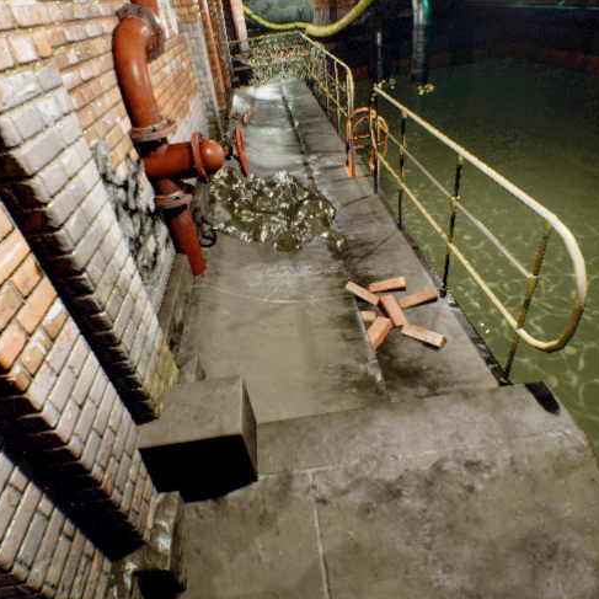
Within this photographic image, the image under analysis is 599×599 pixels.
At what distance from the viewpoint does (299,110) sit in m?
9.25

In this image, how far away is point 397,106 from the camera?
3769mm

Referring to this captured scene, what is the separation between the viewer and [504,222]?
14.0m

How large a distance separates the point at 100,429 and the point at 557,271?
13.3m

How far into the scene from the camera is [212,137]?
19.2 ft

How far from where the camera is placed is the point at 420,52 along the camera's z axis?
13823 millimetres

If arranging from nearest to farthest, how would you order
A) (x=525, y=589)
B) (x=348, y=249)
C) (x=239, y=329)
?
1. (x=525, y=589)
2. (x=239, y=329)
3. (x=348, y=249)

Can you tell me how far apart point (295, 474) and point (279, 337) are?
1.14 meters

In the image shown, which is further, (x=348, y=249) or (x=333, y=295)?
(x=348, y=249)

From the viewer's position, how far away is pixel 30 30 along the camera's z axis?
1.20m

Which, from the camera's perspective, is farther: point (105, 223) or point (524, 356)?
point (524, 356)

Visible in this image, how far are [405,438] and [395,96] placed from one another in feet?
60.9

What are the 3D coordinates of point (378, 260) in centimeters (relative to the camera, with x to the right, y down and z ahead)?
(81, -42, 407)

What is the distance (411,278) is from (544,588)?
2404mm

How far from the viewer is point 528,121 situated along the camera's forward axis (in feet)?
55.2

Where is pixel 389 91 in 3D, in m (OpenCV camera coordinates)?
(3.78, -8.84, 16.23)

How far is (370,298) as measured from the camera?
3.56 m

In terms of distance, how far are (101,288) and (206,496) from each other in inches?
49.5

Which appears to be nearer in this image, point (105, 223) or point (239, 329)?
point (105, 223)

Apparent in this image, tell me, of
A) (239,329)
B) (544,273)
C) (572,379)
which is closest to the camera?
(239,329)

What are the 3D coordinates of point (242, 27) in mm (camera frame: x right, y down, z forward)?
(-2584, -12349, 16988)

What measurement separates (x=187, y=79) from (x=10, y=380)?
4.78 meters

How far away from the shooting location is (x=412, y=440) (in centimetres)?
224
